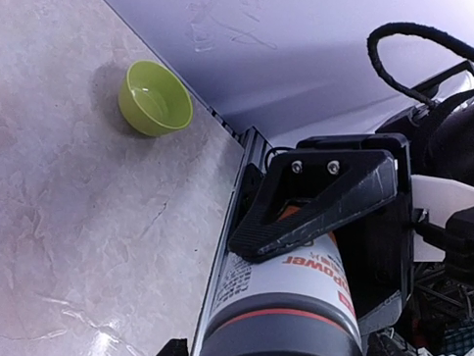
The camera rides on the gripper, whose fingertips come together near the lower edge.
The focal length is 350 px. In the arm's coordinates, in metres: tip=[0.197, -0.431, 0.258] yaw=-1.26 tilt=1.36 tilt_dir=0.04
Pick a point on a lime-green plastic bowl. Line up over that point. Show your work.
Lime-green plastic bowl: at (154, 99)
Spot straight below the gripper: (278, 354)
Offset right in the picture ~ 0.005 m, ignoring height (the point only appears left of the landing spot because of the viewpoint)
Offset up in the picture ~ 0.385 m
Picture right, in the arm's axes = (cos(yaw), sin(yaw)) = (cos(-1.26), sin(-1.26)) = (0.306, -0.952)
Picture up, in the arm's axes = (-sin(yaw), cos(yaw)) = (0.952, 0.306)
Move = offset right * picture right + offset up * picture up = 0.005 * (0.306, -0.952) + 0.385 * (0.952, 0.306) = (0.368, 0.113) m
New position = tip + move = (0.197, -0.431) + (0.368, 0.113) = (0.565, -0.318) m
Length of the move = sqrt(0.368**2 + 0.113**2) = 0.385 m
Lined up already (within 0.02 m)? 0.385 >= 0.02, so no
